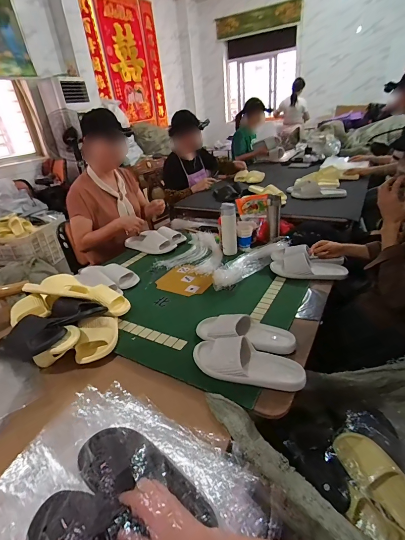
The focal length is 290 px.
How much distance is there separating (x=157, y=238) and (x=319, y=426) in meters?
1.03

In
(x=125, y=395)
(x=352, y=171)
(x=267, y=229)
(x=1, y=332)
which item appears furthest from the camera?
(x=352, y=171)

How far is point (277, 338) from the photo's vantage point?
77.3cm

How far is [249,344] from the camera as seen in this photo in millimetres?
727

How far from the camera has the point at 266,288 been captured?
103.4cm

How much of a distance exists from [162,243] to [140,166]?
121.4 centimetres

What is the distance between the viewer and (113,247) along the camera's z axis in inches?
58.47

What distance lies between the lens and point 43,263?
2496mm

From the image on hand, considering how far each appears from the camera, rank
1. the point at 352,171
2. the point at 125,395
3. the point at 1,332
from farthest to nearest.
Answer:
the point at 352,171
the point at 1,332
the point at 125,395

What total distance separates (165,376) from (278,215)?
92.5 centimetres

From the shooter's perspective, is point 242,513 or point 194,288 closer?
point 242,513

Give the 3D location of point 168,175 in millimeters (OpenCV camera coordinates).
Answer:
(-258, -716, 2189)

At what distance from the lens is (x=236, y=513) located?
1.503 feet

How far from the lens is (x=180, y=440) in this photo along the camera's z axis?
1.816ft

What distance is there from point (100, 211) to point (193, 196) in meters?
0.75

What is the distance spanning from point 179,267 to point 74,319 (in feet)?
1.72

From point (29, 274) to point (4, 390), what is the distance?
1.98 m

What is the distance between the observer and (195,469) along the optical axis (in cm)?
50.8

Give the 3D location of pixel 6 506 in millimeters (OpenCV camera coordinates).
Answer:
(-318, 384, 469)

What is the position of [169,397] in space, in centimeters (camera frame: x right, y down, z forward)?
(-7.7, 29.1, 66.0)

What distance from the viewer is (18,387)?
0.73m

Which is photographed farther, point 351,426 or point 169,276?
point 169,276

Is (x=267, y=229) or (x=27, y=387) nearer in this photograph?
(x=27, y=387)
